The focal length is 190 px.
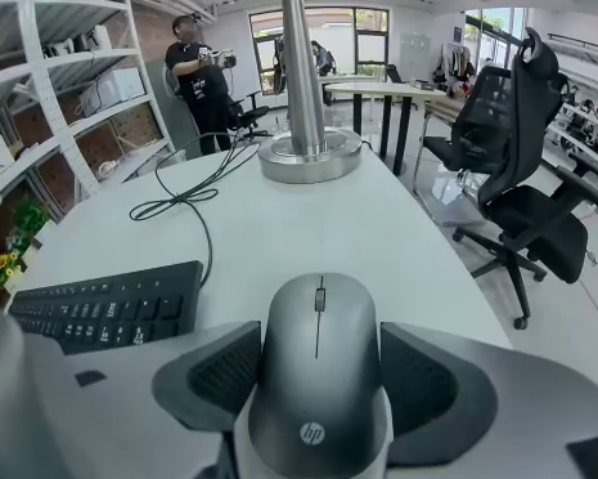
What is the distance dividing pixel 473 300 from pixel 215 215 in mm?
273

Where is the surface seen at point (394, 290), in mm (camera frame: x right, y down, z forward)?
(71, 40, 135)

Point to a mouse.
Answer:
(315, 379)

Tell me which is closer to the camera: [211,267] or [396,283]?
[396,283]

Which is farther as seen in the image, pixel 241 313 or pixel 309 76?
pixel 309 76

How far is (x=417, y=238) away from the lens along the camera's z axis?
6.32 inches

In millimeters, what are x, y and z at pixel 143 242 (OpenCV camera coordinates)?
(-201, 7, 219)

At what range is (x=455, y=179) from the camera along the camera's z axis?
4.847 feet

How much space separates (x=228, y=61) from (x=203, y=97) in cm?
45.7

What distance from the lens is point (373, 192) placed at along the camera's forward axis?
213 millimetres

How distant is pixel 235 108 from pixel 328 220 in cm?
279.6

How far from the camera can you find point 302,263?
16.5 centimetres

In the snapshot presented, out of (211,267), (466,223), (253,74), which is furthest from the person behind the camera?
(253,74)

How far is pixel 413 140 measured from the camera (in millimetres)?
2058

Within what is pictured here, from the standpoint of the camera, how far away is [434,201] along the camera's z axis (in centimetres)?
132.2

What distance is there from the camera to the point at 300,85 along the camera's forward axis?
0.632 ft

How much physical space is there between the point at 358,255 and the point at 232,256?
11.5 cm

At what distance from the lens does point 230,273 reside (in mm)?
168
